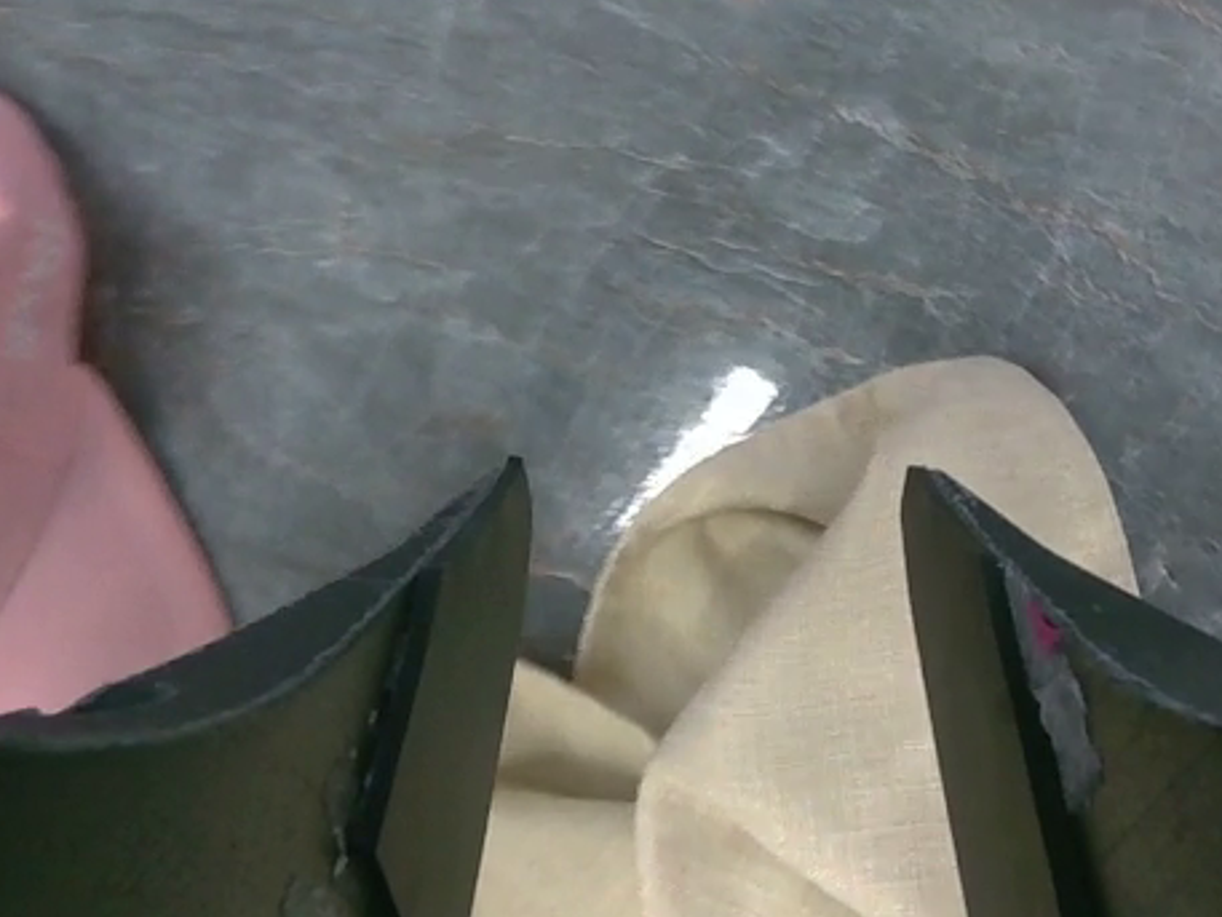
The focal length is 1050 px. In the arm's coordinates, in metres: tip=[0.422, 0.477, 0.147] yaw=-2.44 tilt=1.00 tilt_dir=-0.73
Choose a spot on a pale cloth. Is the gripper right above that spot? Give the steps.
Pale cloth: at (717, 814)
Where the gripper would land: (811, 487)
Offset right in the picture ≈ -0.019 m
Offset up in the picture ≈ -0.070 m
Picture right, in the arm's axes = (cos(yaw), sin(yaw)) = (cos(-2.44), sin(-2.44)) = (-0.764, -0.645)
Picture up, in the arm's axes = (-sin(yaw), cos(yaw)) = (0.645, -0.764)
Move = offset right × picture right + offset up × picture up = -0.019 × (-0.764, -0.645) + (-0.070) × (0.645, -0.764) = (-0.031, 0.066) m
New position = tip + move = (0.422, 0.477) + (-0.031, 0.066) = (0.391, 0.543) m
Length of the move = √((-0.031)² + 0.066²) = 0.073 m
Lined up (within 0.02 m)? 0.073 ≥ 0.02, so no
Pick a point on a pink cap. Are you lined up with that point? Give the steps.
Pink cap: at (41, 560)
Where the gripper would land: (811, 487)
Offset right in the picture ≈ -0.215 m
Offset up in the picture ≈ -0.020 m
Picture right, in the arm's axes = (cos(yaw), sin(yaw)) = (cos(-2.44), sin(-2.44)) = (-0.764, -0.645)
Picture up, in the arm's axes = (-sin(yaw), cos(yaw)) = (0.645, -0.764)
Move = offset right × picture right + offset up × picture up = -0.215 × (-0.764, -0.645) + (-0.020) × (0.645, -0.764) = (0.151, 0.154) m
New position = tip + move = (0.422, 0.477) + (0.151, 0.154) = (0.573, 0.631) m
Length of the move = √(0.151² + 0.154²) = 0.216 m
Lined up (within 0.02 m)? 0.216 ≥ 0.02, so no
